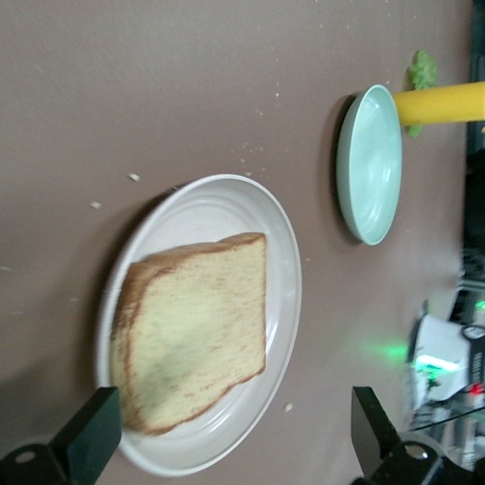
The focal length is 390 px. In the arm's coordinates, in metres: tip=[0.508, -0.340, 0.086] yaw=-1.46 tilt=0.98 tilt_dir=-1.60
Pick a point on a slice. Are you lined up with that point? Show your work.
Slice: at (188, 338)
Going straight down, the gripper lands at: (126, 351)
Offset right in the picture ~ 0.049 m
Offset up in the picture ~ -0.012 m, after correcting for the viewing angle (in raw pixels, the point is above the landing spot)
Picture right, in the arm's axes = (cos(yaw), sin(yaw)) = (cos(-1.46), sin(-1.46)) = (0.111, -0.994)
Picture up, in the arm's axes = (-sin(yaw), cos(yaw)) = (0.994, 0.111)
Move = offset right * picture right + offset up * picture up = 0.049 * (0.111, -0.994) + (-0.012) * (0.994, 0.111) = (-0.006, -0.050) m
New position = tip + move = (0.508, -0.340) + (-0.006, -0.050) = (0.502, -0.390) m
Distance to move = sqrt((-0.006)**2 + (-0.050)**2) = 0.050 m
Lined up (within 0.02 m)? 0.050 >= 0.02, so no
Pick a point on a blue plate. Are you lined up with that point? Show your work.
Blue plate: at (370, 151)
Going straight down, the gripper lands at: (126, 351)
Offset right in the picture ~ 0.410 m
Offset up in the picture ~ 0.111 m
Picture right, in the arm's axes = (cos(yaw), sin(yaw)) = (cos(-1.46), sin(-1.46)) = (0.111, -0.994)
Picture up, in the arm's axes = (-sin(yaw), cos(yaw)) = (0.994, 0.111)
Move = offset right * picture right + offset up * picture up = 0.410 * (0.111, -0.994) + 0.111 * (0.994, 0.111) = (0.156, -0.395) m
New position = tip + move = (0.508, -0.340) + (0.156, -0.395) = (0.664, -0.735) m
Distance to move = sqrt(0.156**2 + (-0.395)**2) = 0.425 m
Lined up (within 0.02 m)? 0.425 >= 0.02, so no
